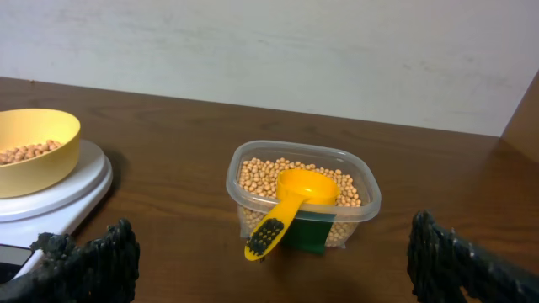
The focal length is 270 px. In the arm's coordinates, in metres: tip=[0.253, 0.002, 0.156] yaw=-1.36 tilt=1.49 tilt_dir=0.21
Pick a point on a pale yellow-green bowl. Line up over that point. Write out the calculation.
Pale yellow-green bowl: at (32, 125)
Spot straight below the gripper: below the picture
Offset right in the picture ~ -0.275 m
Offset up in the picture ~ 0.228 m
Picture right, in the arm's axes = (cos(yaw), sin(yaw)) = (cos(-1.36), sin(-1.36)) = (0.209, -0.978)
Picture up, in the arm's axes = (-sin(yaw), cos(yaw)) = (0.978, 0.209)
Move = offset right * picture right + offset up * picture up = -0.275 * (0.209, -0.978) + 0.228 * (0.978, 0.209) = (0.166, 0.317) m
Target = tip + move = (0.253, 0.002) + (0.166, 0.317) = (0.419, 0.319) m
Length of the move = sqrt(0.166**2 + 0.317**2) = 0.358 m
Lined up already (within 0.02 m)? 0.358 >= 0.02, so no
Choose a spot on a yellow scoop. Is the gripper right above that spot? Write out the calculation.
Yellow scoop: at (306, 186)
Spot straight below the gripper: below the picture
Offset right in the picture ~ 0.054 m
Offset up in the picture ~ 0.190 m
Picture right, in the arm's axes = (cos(yaw), sin(yaw)) = (cos(-1.36), sin(-1.36)) = (0.209, -0.978)
Picture up, in the arm's axes = (-sin(yaw), cos(yaw)) = (0.978, 0.209)
Move = offset right * picture right + offset up * picture up = 0.054 * (0.209, -0.978) + 0.190 * (0.978, 0.209) = (0.197, -0.013) m
Target = tip + move = (0.253, 0.002) + (0.197, -0.013) = (0.450, -0.011) m
Length of the move = sqrt(0.197**2 + (-0.013)**2) = 0.197 m
Lined up (within 0.02 m)? 0.197 >= 0.02, so no
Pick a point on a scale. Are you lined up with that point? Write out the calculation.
Scale: at (49, 210)
Spot straight below the gripper: below the picture
Offset right in the picture ~ -0.209 m
Offset up in the picture ~ 0.140 m
Picture right, in the arm's axes = (cos(yaw), sin(yaw)) = (cos(-1.36), sin(-1.36)) = (0.209, -0.978)
Picture up, in the arm's axes = (-sin(yaw), cos(yaw)) = (0.978, 0.209)
Move = offset right * picture right + offset up * picture up = -0.209 * (0.209, -0.978) + 0.140 * (0.978, 0.209) = (0.093, 0.234) m
Target = tip + move = (0.253, 0.002) + (0.093, 0.234) = (0.346, 0.236) m
Length of the move = sqrt(0.093**2 + 0.234**2) = 0.252 m
Lined up (within 0.02 m)? 0.252 >= 0.02, so no
